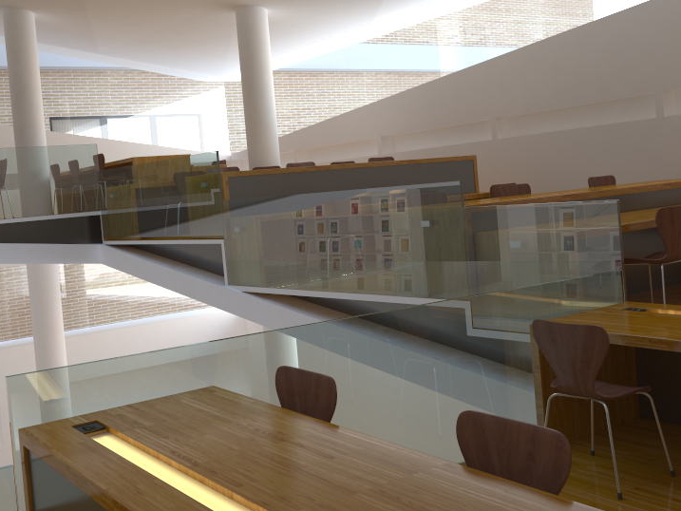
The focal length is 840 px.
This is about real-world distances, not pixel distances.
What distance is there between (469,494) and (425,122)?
371 inches

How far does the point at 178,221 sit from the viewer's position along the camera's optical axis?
8160 mm

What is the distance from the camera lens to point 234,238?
24.4 ft

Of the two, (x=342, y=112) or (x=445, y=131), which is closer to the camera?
(x=445, y=131)

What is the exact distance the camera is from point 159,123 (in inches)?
586

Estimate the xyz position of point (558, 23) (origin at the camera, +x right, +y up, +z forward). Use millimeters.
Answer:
(2415, 2571, 9333)

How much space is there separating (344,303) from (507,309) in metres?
2.71

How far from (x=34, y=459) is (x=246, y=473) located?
942 mm

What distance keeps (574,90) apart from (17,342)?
9471 millimetres

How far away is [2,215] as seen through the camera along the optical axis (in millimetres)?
8848

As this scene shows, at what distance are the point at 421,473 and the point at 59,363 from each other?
1058 centimetres

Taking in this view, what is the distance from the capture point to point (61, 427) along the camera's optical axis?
2859 mm

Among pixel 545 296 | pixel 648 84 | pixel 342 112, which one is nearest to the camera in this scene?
pixel 545 296

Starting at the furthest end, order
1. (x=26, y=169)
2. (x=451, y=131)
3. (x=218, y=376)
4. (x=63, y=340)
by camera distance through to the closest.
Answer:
(x=63, y=340)
(x=451, y=131)
(x=26, y=169)
(x=218, y=376)

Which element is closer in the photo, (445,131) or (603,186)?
(603,186)

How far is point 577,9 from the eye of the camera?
911cm

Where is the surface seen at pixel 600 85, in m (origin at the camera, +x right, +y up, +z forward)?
(2.71, 1.78, 8.86)

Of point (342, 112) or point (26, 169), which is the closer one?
point (26, 169)

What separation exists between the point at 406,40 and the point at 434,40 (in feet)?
1.85

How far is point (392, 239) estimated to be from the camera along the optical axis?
19.4 feet

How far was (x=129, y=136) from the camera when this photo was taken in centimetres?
1456

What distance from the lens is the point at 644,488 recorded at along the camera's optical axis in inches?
141

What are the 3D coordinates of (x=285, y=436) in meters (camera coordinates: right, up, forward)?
(-0.17, -0.55, 2.57)
